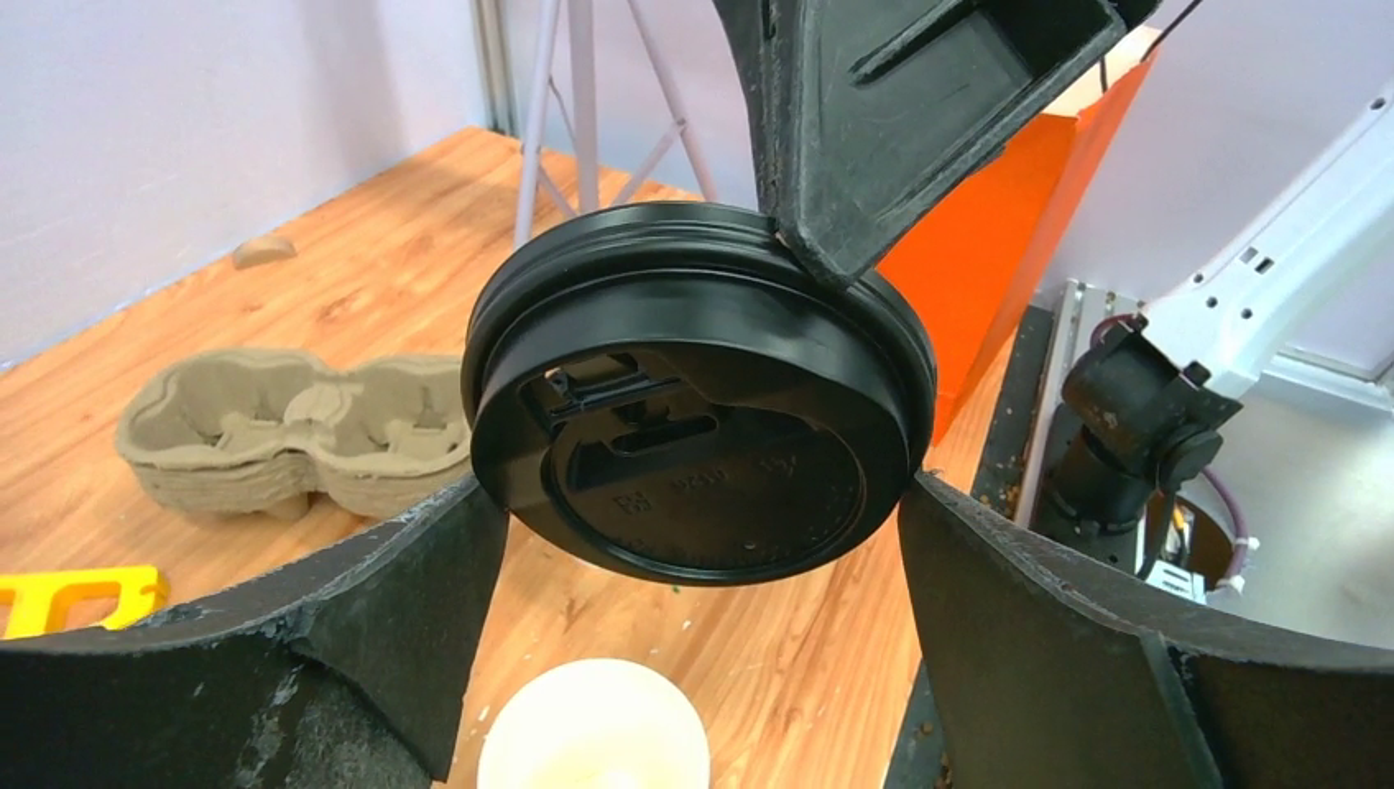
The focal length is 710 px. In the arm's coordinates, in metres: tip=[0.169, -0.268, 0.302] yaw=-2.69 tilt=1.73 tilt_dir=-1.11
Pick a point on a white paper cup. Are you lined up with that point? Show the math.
White paper cup: at (597, 727)
Where the gripper would land if it went straight down: (703, 484)
Error right in the picture: about -0.037 m
Error up in the picture: about 0.027 m (as if seen from straight overhead; perspective puts the point's pixel below the landing spot)
Picture right, in the arm's axes = (cos(yaw), sin(yaw)) = (cos(-2.69), sin(-2.69)) = (-0.900, -0.436)
Picture up, in the arm's axes = (-sin(yaw), cos(yaw)) = (0.436, -0.900)
Move = error right * picture right + error up * picture up = -0.037 * (-0.900, -0.436) + 0.027 * (0.436, -0.900) = (0.045, -0.008) m
Target = tip + move = (0.169, -0.268) + (0.045, -0.008) = (0.214, -0.276) m
Length of the move = sqrt(0.045^2 + (-0.008)^2) = 0.046 m
Lined up (within 0.02 m)? 0.046 >= 0.02, so no
